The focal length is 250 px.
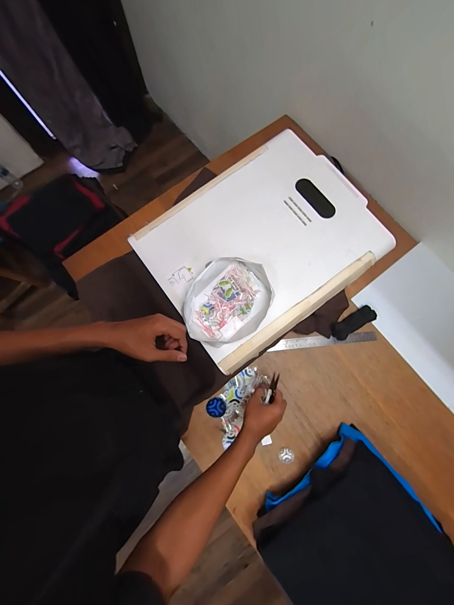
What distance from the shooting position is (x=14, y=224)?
0.92 metres

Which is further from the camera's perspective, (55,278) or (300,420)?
(55,278)

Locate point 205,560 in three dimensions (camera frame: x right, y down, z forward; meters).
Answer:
(-0.112, 1.341, 1.279)

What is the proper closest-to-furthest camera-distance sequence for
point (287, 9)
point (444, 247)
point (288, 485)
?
point (288, 485) → point (444, 247) → point (287, 9)

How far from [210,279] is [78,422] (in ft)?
1.13

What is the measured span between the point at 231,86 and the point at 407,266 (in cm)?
136.2

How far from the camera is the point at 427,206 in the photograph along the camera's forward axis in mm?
690

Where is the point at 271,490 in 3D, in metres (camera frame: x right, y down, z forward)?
(0.112, 0.479, 0.626)

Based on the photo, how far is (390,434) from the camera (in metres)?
0.65

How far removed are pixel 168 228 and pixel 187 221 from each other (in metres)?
0.05

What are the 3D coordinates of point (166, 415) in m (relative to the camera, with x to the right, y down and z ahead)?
(-0.126, 0.235, 0.510)

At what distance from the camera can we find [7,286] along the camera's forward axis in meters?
1.32

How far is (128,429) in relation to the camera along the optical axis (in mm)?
400

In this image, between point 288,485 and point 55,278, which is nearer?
point 288,485

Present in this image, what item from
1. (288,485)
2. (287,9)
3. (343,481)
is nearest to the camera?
(343,481)

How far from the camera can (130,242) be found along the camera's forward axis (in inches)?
23.23

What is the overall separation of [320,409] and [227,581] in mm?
1272

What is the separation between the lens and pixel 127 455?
1.250 feet

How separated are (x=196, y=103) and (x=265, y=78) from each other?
0.49m

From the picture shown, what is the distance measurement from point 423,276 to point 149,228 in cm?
75.9

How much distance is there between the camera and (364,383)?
67.3 centimetres

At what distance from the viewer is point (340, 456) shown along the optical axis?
0.57 m
